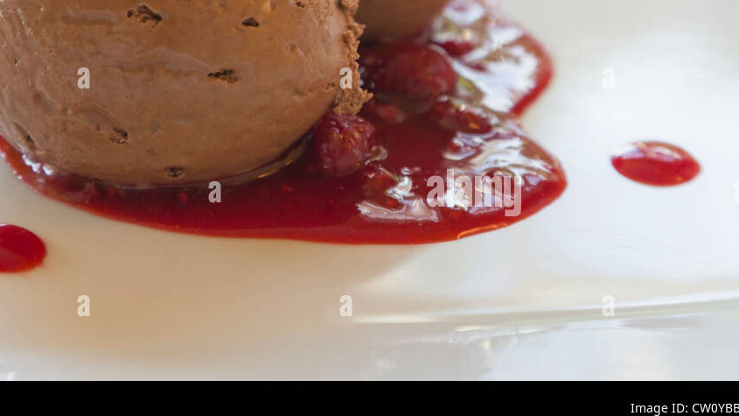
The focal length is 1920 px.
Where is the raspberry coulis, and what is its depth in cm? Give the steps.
Pixel: (374, 156)
Edges: (33, 188), (542, 88)
Size in the image = √((542 - 33)² + (188 - 88)²) = 519 px
Actual size ≈ 7.9 cm
Depth = focal length · actual size / size in the image = 1920 · 7.9 / 519 = 29.2 cm
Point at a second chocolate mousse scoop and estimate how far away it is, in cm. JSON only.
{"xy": [147, 18], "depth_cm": 27.3}
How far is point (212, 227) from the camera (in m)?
0.28
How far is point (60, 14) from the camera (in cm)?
27.4
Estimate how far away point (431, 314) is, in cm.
26.3
